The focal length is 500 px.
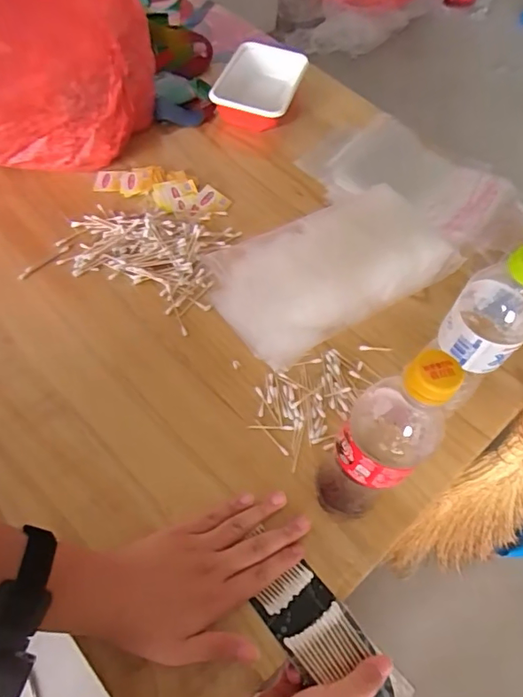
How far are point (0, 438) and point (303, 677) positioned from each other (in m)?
0.357

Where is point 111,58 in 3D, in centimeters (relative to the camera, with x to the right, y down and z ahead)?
(-18.6, -36.0, 63.0)

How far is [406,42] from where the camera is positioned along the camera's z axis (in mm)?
1771

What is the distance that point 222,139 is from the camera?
778mm

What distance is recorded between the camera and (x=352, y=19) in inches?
70.46

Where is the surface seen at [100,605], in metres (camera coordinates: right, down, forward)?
(-0.122, 0.195, 0.373)

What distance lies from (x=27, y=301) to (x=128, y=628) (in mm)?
377

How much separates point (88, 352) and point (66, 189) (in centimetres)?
27.4

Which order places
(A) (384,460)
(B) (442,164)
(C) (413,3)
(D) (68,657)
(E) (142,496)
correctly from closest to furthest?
1. (A) (384,460)
2. (E) (142,496)
3. (B) (442,164)
4. (D) (68,657)
5. (C) (413,3)

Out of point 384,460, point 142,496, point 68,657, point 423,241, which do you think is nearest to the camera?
point 384,460

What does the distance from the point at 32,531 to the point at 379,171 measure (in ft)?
1.993

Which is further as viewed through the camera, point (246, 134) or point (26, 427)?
point (246, 134)

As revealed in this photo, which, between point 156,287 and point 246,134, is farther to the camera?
point 246,134

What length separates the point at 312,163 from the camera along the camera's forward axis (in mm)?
731

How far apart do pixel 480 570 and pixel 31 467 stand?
2.744 ft

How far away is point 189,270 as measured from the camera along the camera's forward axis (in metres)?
0.608

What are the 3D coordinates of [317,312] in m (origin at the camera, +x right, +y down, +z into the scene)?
(0.062, -0.040, 0.565)

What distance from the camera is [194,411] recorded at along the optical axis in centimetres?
52.6

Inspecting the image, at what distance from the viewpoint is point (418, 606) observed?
90.6cm

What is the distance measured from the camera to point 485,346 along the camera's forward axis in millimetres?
403

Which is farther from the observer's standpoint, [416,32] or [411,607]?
[416,32]

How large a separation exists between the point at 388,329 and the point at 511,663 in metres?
0.697

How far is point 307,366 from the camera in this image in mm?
560
